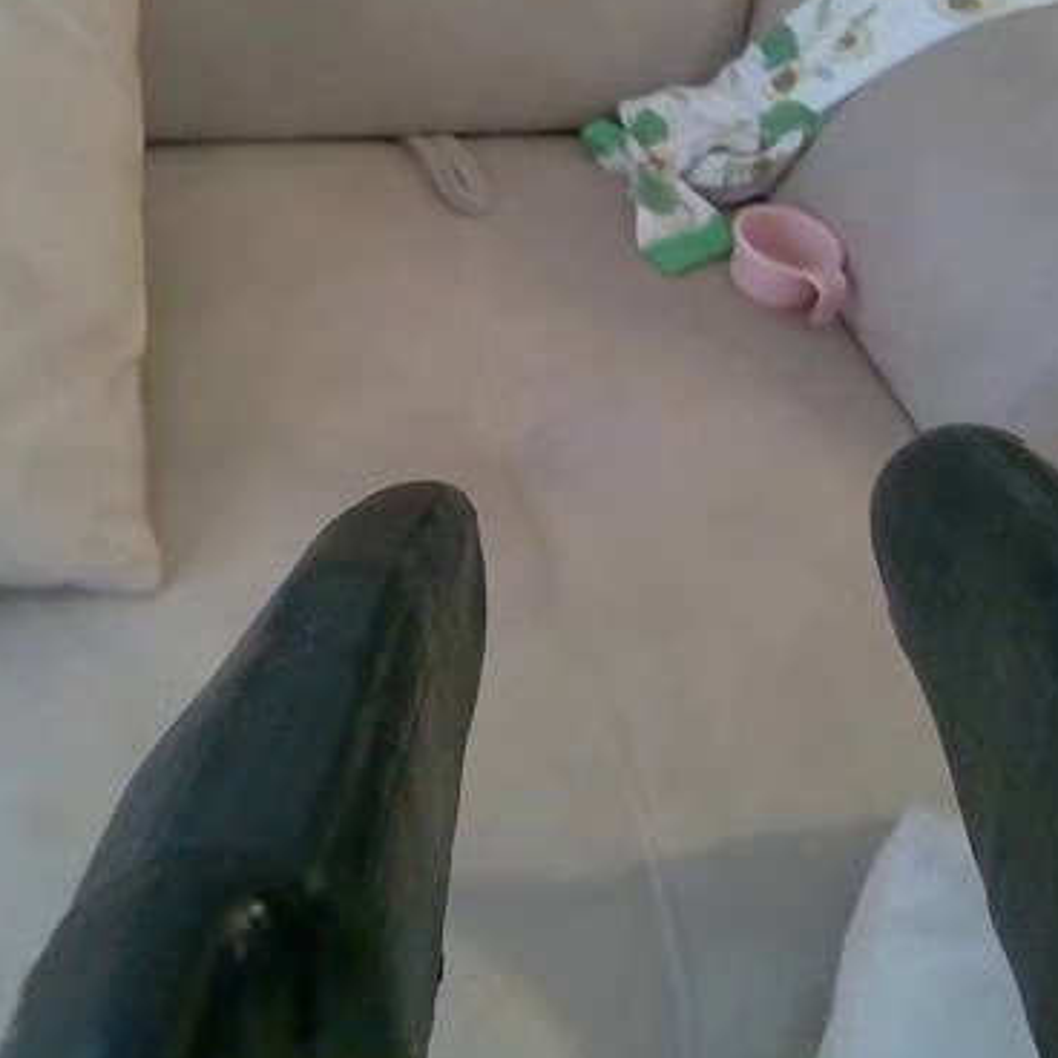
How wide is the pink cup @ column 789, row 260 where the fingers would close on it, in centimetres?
Probably around 8.2 centimetres.
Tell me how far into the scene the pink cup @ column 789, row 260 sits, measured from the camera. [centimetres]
The camera is 81.5 centimetres from the pink cup @ column 789, row 260.
